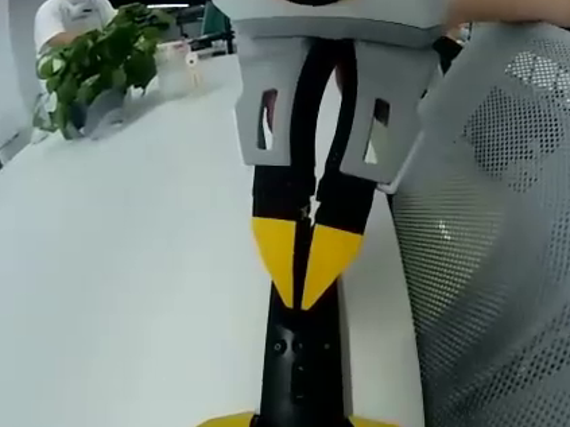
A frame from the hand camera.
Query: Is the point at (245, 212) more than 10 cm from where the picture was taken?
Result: yes
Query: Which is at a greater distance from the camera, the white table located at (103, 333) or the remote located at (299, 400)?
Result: the white table
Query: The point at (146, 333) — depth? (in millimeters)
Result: about 151 mm
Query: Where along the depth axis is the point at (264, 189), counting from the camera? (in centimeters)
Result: about 12.5 cm
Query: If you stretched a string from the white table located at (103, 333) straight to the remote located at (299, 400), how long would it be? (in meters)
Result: about 0.139 m
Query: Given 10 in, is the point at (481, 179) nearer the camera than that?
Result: yes
